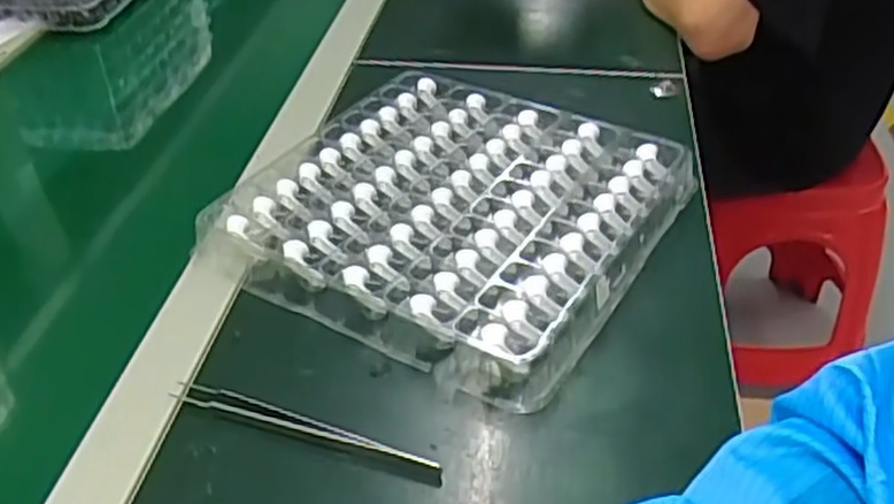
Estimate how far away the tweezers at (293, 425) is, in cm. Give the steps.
Edges: (173, 392), (439, 464)
Physical size across the view ≈ 14.4 cm
Size in the image = √((439 - 173)² + (464 - 392)²) = 276 px
Focal length ≈ 830 px
Depth = focal length · physical size / size in the image = 830 · 14.4 / 276 = 43.3 cm
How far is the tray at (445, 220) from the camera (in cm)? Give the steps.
Edges: (213, 201), (572, 371)
Physical size across the view ≈ 27.0 cm
Size in the image = √((572 - 213)² + (371 - 201)²) = 397 px
Depth = focal length · physical size / size in the image = 830 · 27.0 / 397 = 56.4 cm
